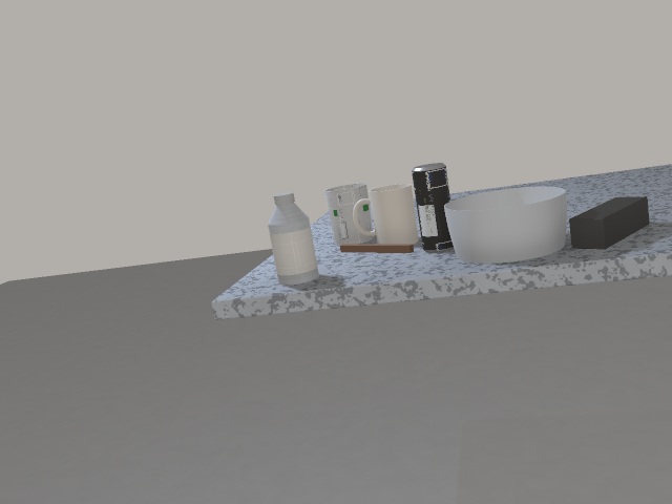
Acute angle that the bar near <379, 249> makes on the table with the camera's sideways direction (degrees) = 41
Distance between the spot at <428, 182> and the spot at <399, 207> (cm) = 11
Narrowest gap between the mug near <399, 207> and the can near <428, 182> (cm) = 5
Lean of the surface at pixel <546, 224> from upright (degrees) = 6
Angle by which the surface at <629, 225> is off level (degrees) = 90
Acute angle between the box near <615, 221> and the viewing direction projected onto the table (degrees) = 47
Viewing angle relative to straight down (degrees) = 79
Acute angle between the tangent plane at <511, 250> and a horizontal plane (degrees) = 80
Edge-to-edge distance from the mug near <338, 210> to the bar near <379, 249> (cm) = 4
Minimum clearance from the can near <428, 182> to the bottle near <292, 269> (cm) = 17
